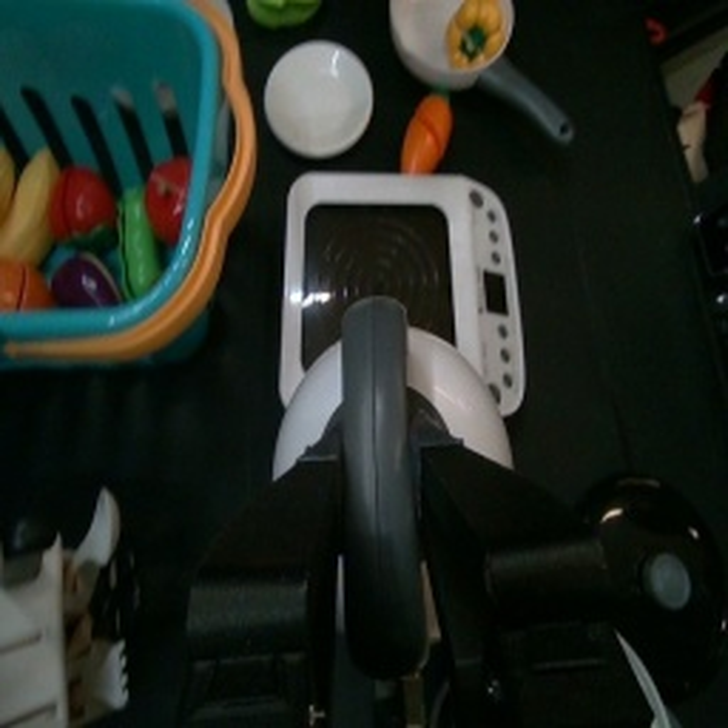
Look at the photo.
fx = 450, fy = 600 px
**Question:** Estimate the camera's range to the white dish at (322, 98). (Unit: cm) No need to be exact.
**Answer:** 41 cm from the camera.

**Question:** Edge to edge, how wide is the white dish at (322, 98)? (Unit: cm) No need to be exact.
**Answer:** My estimate is 10 cm.

